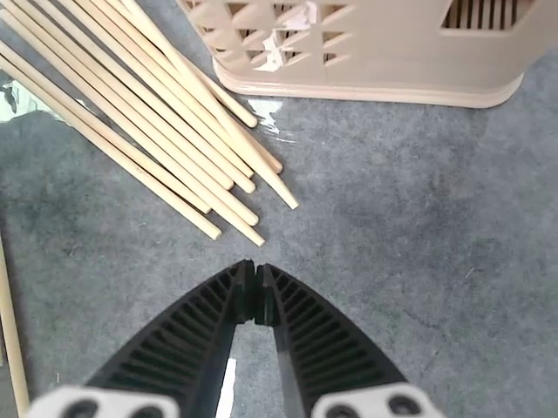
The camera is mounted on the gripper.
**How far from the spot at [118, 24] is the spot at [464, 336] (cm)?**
roughly 24 centimetres

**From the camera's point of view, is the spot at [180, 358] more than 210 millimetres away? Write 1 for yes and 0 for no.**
0

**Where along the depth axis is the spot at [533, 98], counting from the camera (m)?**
roughly 0.19 metres

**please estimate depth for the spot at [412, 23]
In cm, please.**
roughly 13 centimetres

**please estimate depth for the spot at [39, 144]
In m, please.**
roughly 0.21 metres

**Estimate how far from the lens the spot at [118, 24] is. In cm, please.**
roughly 21 centimetres

